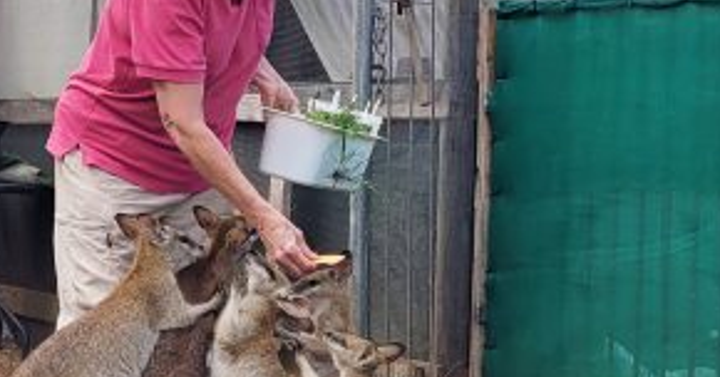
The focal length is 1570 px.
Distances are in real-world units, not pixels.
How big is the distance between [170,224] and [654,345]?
2.44 metres

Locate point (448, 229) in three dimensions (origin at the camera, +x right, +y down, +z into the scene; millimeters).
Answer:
(379, 176, 6764)

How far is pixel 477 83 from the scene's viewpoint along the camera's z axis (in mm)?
6765

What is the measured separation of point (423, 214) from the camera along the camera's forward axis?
22.6ft

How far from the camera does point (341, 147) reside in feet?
15.1

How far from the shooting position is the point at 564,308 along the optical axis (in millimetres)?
6575

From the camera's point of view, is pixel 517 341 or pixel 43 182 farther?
pixel 43 182

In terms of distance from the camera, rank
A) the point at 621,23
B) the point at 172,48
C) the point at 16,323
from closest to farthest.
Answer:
the point at 172,48 → the point at 621,23 → the point at 16,323

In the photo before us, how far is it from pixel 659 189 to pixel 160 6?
2.68 m

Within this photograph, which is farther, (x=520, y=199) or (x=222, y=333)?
(x=520, y=199)

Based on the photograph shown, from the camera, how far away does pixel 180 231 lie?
4608mm

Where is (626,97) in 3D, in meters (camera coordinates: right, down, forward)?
(1.07, -0.36, 6.30)

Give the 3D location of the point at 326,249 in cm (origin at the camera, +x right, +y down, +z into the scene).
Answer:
(-15, 28, 719)

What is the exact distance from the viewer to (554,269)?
6.61m

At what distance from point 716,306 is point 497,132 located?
132 centimetres

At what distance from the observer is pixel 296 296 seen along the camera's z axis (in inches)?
180

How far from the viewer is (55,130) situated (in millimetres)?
4681

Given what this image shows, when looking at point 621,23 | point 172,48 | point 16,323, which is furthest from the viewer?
point 16,323

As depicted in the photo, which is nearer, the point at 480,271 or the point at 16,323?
the point at 480,271

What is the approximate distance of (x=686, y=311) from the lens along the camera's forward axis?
6087 mm

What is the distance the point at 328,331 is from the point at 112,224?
2.35 feet

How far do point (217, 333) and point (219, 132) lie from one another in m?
0.59

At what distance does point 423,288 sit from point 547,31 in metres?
1.25
